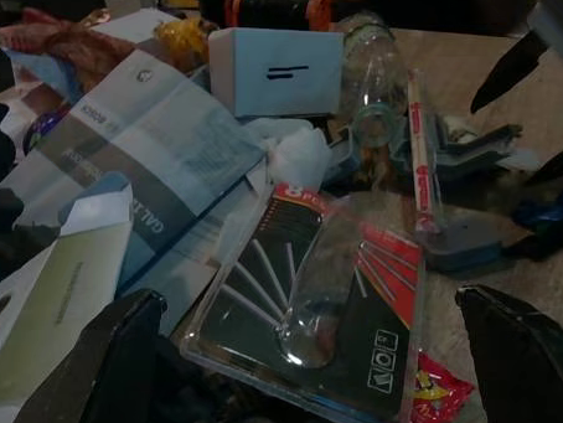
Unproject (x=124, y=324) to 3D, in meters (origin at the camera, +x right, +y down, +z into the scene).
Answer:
(-0.027, 0.019, 0.087)

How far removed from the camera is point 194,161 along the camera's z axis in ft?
1.103

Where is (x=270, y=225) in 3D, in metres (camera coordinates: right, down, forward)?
(-0.006, 0.008, 0.287)

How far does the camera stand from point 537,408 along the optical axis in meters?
0.078

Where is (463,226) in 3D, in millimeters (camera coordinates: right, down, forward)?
(112, 9, 315)

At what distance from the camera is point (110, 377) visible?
76 mm

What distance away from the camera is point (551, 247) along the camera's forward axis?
305mm

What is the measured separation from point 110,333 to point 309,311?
0.574 ft

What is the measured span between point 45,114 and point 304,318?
0.893 feet

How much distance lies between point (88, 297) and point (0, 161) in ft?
0.710

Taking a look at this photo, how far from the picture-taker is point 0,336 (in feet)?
0.654

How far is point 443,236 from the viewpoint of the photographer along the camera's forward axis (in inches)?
12.13

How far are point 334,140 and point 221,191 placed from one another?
4.87 inches

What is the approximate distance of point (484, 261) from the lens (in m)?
0.298

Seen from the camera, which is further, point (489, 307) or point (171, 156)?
point (171, 156)

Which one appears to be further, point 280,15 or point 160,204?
point 280,15

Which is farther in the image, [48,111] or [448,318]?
[48,111]

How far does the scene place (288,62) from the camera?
0.410 metres

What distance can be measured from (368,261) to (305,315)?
0.197 feet

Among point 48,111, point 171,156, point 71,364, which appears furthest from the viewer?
point 48,111

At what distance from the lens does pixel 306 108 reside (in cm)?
42.5

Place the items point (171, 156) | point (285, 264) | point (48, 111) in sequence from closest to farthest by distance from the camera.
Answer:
point (285, 264) < point (171, 156) < point (48, 111)

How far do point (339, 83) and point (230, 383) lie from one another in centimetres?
28.0
